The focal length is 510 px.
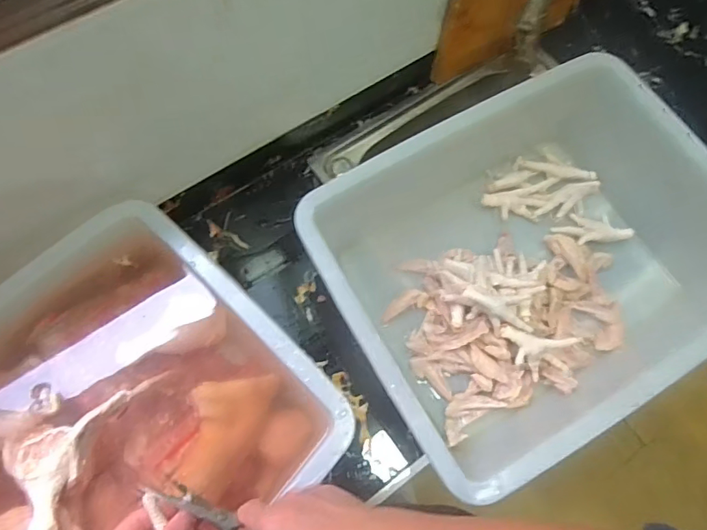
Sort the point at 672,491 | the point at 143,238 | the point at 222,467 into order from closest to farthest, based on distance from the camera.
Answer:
the point at 222,467 < the point at 143,238 < the point at 672,491

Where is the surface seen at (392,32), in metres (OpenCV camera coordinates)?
(0.052, -0.306, 0.661)

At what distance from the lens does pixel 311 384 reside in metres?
0.541

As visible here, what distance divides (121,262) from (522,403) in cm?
52.4

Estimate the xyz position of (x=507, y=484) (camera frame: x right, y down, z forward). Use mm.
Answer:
(149, 212, 500)

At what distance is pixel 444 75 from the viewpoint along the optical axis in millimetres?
799

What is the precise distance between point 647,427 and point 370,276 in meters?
0.941

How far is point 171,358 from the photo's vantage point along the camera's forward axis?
1.980 feet

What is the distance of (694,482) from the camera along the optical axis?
1.305 meters

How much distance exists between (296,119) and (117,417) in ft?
1.369

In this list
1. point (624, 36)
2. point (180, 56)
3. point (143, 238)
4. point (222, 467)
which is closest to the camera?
point (180, 56)

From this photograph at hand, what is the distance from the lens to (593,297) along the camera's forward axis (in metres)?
0.707

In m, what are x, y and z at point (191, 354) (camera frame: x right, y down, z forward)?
(-0.193, 0.106, 0.614)

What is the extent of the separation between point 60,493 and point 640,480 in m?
1.236

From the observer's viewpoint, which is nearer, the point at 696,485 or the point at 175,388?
the point at 175,388

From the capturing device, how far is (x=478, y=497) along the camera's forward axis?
1.634ft

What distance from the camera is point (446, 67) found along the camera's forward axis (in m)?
0.784

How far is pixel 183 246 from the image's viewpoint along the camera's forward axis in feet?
1.874

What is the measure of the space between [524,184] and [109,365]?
1.960ft

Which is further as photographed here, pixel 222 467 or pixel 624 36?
pixel 624 36

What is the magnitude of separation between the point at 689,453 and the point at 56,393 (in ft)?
4.751

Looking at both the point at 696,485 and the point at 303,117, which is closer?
the point at 303,117

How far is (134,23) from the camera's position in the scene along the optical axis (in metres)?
0.429
